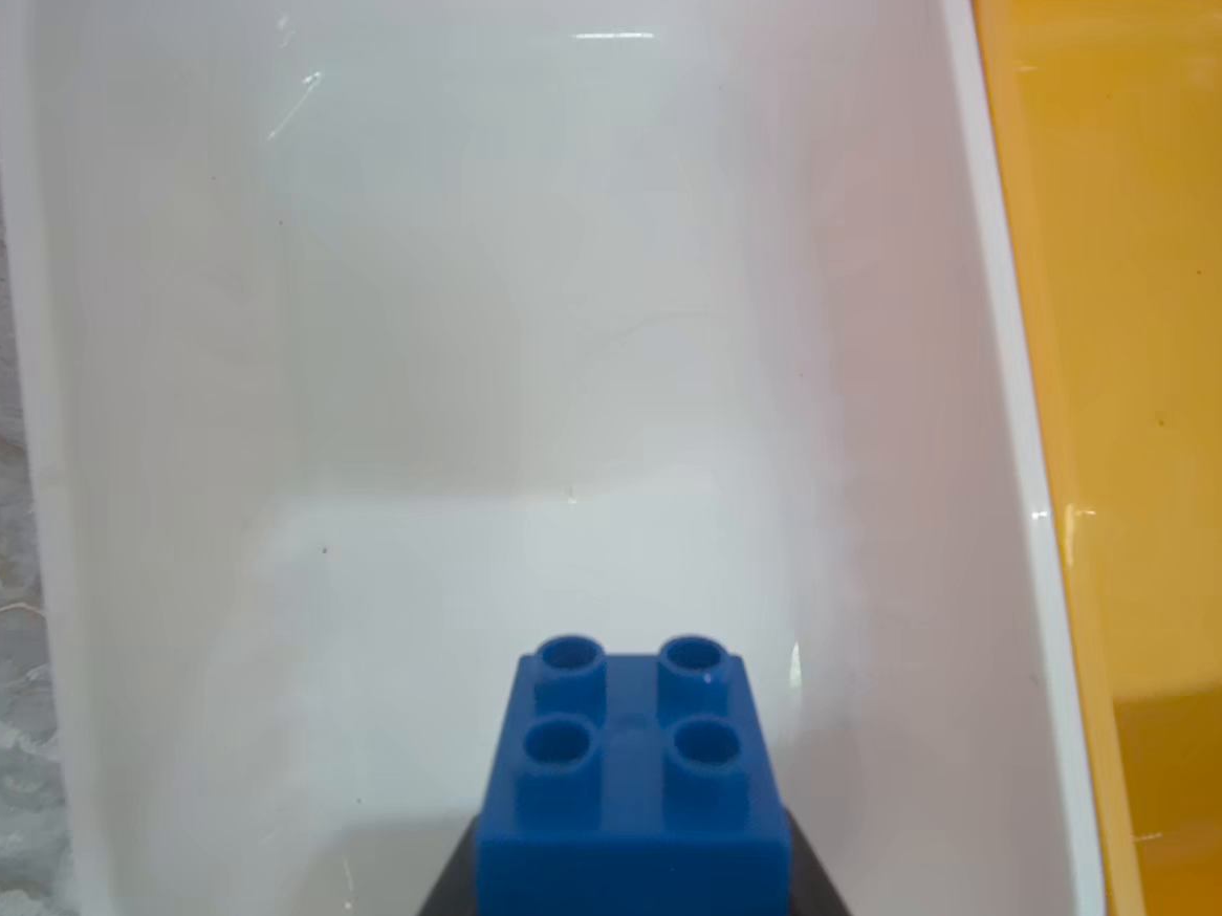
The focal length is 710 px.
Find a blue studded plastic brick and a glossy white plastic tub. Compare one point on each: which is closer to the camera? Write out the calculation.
Blue studded plastic brick: at (632, 804), depth ~ 7.4 cm
Glossy white plastic tub: at (507, 262), depth ~ 17.9 cm
Depths: 7.4 < 17.9
Closer: blue studded plastic brick
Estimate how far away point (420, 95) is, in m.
0.176
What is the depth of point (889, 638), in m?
0.175
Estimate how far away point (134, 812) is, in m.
0.110
